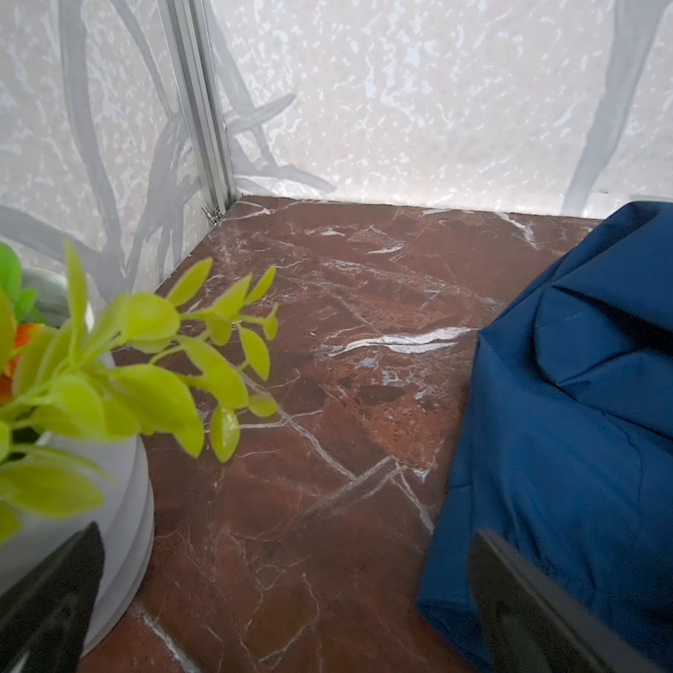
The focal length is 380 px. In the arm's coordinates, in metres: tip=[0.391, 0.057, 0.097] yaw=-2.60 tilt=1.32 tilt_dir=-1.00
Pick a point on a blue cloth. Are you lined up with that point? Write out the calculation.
Blue cloth: pixel (639, 459)
Where the gripper would land, going straight down: (304, 647)
Error right in the picture ≈ 0.149 m
Error up in the picture ≈ 0.050 m
Picture right, in the arm's axes = (cos(yaw), sin(yaw)) = (cos(-2.60), sin(-2.60)) = (-0.857, -0.516)
Picture up, in the arm's axes = (-sin(yaw), cos(yaw)) = (0.516, -0.857)
Move = error right × picture right + error up × picture up = 0.149 × (-0.857, -0.516) + 0.050 × (0.516, -0.857) = (-0.102, -0.120) m
New position = tip + move = (0.391, 0.057) + (-0.102, -0.120) = (0.289, -0.063) m
Distance to move = √((-0.102)² + (-0.120)²) = 0.157 m
Lined up (within 0.02 m)? 0.157 ≥ 0.02, so no
